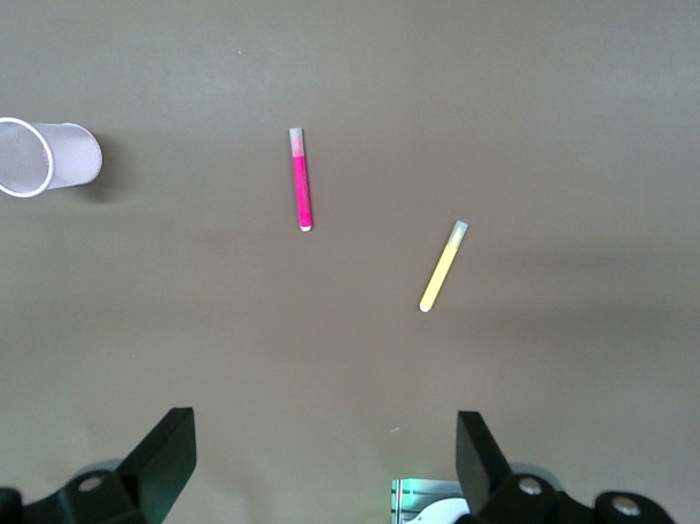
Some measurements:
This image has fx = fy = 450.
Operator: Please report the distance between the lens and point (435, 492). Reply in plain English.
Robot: The image puts point (435, 492) at a depth of 685 millimeters.
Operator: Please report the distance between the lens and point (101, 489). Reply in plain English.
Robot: The image puts point (101, 489) at a depth of 106 millimeters.
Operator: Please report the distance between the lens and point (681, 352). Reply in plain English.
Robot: The image puts point (681, 352) at a depth of 581 millimeters.
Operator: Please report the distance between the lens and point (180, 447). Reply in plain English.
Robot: The image puts point (180, 447) at a depth of 139 millimeters.
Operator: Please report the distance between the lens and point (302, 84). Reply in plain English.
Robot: The image puts point (302, 84) at a depth of 547 millimeters.
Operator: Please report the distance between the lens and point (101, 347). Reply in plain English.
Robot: The image puts point (101, 347) at a depth of 682 millimeters.
